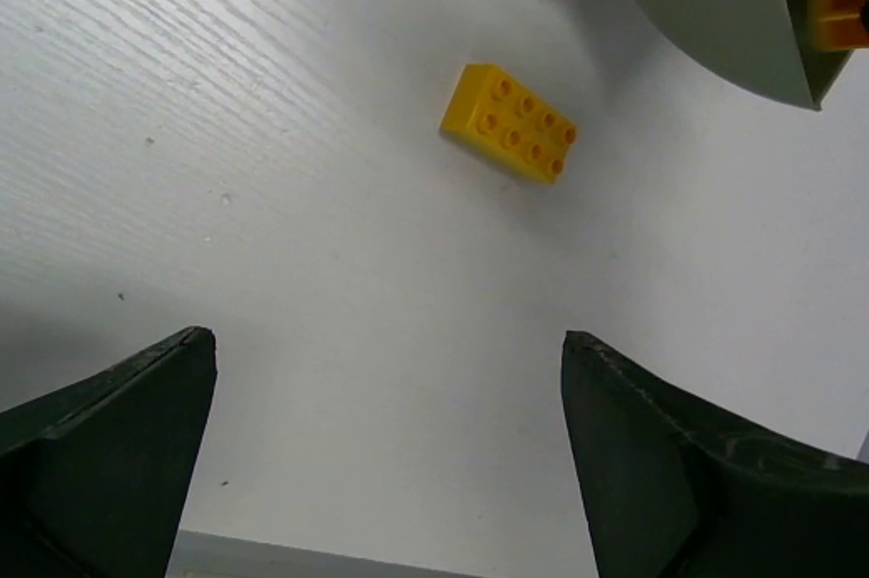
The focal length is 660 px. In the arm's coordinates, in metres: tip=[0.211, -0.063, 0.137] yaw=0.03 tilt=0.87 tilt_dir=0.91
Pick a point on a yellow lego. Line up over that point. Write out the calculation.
Yellow lego: pixel (493, 112)
Going straight down, the gripper lands at: (195, 246)
Gap right in the image ≈ 0.127 m
Gap up in the image ≈ 0.048 m
Image right, in the arm's axes = (cos(yaw), sin(yaw)) = (cos(0.03), sin(0.03)) = (1.000, 0.030)
Image up, in the arm's axes = (-sin(yaw), cos(yaw)) = (-0.030, 1.000)
Move = gap right × image right + gap up × image up = 0.127 × (1.000, 0.030) + 0.048 × (-0.030, 1.000) = (0.126, 0.052) m
Target = tip + move = (0.211, -0.063) + (0.126, 0.052) = (0.337, -0.011) m
Length of the move = √(0.126² + 0.052²) = 0.136 m
Lined up before moving (within 0.02 m)? 0.136 ≥ 0.02, so no
